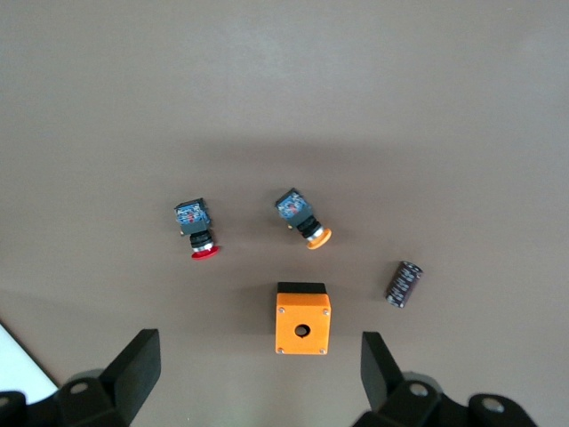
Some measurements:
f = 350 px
### I'd like to know the width of the orange box.
7.1 cm

